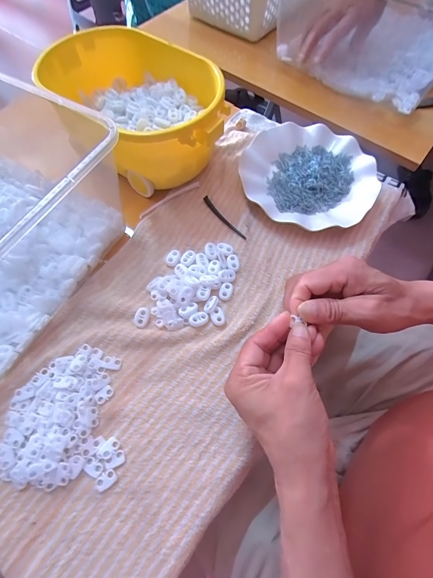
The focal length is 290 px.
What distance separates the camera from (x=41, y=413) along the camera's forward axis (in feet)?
0.925

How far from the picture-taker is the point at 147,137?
31.0cm

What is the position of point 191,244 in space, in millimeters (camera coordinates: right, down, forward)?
(-32, -56, 370)

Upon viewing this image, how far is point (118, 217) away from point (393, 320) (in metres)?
0.305

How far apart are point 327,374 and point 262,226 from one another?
0.720ft

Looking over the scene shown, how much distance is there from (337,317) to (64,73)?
455 millimetres

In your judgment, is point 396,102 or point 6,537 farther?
point 396,102

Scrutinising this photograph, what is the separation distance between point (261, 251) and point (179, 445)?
0.233 m

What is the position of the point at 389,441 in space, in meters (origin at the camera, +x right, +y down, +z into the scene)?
(0.161, 0.142, 0.273)

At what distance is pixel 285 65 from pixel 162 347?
54.0 cm

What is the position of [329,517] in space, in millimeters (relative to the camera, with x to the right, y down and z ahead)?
(78, 158, 204)

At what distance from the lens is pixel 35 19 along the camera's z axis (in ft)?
5.131

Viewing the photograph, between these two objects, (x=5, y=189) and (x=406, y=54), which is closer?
(x=5, y=189)

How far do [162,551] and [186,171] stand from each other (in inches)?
15.55

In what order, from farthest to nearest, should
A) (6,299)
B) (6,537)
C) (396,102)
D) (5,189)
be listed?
1. (396,102)
2. (5,189)
3. (6,299)
4. (6,537)

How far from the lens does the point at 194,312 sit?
1.070 feet

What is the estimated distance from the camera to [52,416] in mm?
279

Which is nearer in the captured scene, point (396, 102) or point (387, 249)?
point (396, 102)

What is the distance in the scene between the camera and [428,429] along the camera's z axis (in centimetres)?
25.9

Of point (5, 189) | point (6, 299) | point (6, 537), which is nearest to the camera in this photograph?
point (6, 537)

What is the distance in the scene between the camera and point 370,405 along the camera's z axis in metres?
0.379

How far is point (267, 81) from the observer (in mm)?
525

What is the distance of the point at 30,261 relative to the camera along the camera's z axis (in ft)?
1.098
